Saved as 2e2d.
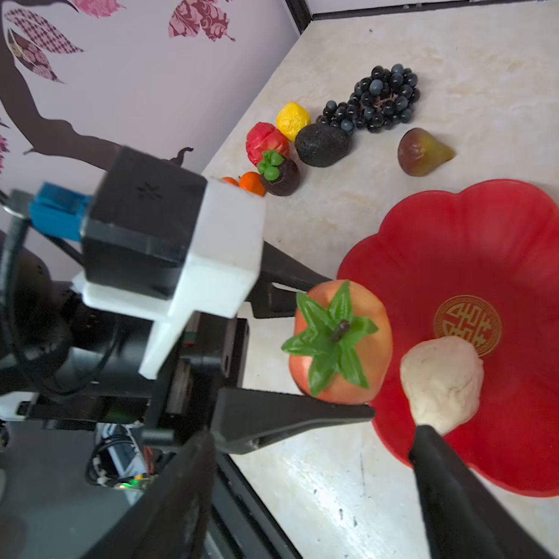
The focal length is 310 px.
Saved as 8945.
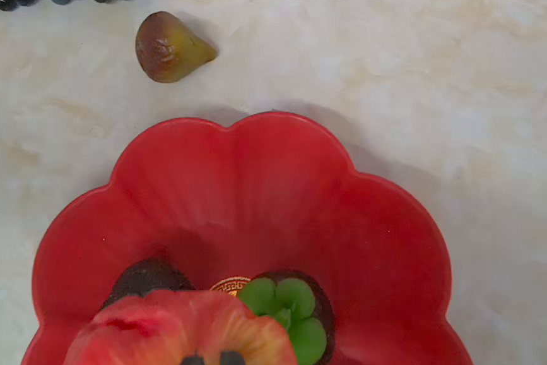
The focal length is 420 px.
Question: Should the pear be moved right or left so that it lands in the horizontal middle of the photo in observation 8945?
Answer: Right.

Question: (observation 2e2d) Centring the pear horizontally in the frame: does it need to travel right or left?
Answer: Left.

